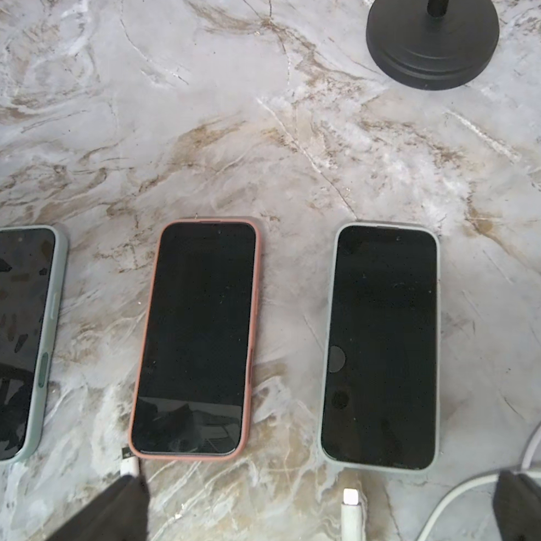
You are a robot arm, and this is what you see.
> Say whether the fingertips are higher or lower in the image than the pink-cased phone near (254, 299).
lower
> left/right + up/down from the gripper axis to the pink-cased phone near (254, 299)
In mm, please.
left by 50 mm, down by 34 mm
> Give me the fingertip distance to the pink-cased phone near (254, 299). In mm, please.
around 167 mm
